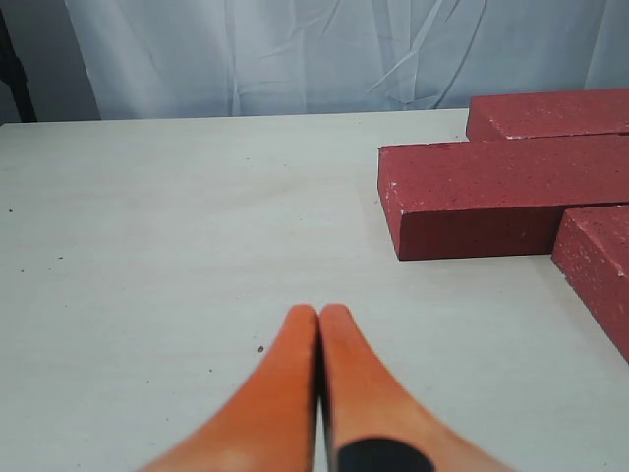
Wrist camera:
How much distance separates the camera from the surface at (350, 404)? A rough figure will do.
3 inches
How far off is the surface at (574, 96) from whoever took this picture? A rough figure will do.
22 inches
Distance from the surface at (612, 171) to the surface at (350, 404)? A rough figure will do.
17 inches
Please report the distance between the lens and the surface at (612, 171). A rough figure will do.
16 inches
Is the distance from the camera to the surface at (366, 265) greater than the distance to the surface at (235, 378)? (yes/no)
Yes
